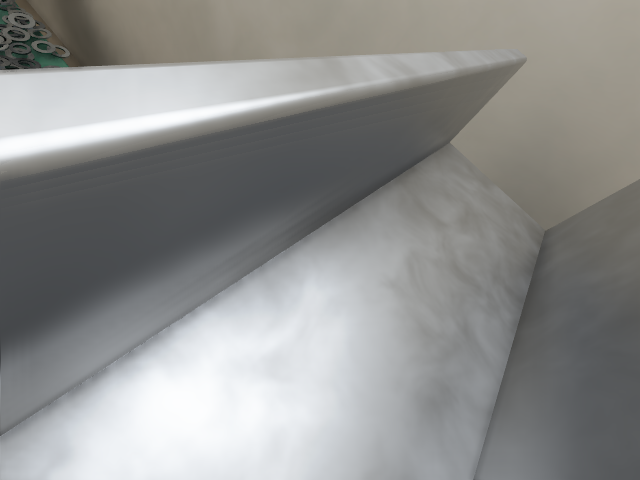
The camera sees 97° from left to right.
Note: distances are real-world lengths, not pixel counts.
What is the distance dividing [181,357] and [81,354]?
2.03 inches

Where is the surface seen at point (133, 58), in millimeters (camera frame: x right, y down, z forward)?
(-900, -876, 1371)

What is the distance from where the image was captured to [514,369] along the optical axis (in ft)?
0.776

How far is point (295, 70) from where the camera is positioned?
3.64 inches

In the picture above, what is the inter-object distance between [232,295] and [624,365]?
24.2cm

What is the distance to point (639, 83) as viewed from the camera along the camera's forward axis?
1.439ft

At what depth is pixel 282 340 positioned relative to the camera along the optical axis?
0.181 m

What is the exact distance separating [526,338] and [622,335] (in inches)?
2.98

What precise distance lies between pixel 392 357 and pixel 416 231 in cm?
14.0

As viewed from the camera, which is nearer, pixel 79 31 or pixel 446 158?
pixel 446 158

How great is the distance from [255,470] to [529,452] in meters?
0.161

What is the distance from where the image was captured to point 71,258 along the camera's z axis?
0.217 ft

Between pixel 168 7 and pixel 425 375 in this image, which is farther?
pixel 168 7

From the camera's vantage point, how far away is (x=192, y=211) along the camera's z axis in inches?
3.42

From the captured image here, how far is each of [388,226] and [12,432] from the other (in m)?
0.273

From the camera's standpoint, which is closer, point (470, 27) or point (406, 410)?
point (406, 410)

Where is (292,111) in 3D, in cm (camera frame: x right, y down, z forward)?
(-0.8, -3.8, 8.4)

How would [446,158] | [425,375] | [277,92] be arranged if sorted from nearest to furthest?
[277,92], [425,375], [446,158]

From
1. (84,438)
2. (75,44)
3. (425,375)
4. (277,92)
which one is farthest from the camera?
(75,44)

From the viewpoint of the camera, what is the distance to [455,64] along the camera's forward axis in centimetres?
18.5

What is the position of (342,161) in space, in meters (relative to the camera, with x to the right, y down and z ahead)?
(0.012, -0.042, 0.151)

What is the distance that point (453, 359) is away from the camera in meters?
0.228

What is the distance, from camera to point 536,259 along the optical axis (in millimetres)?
371
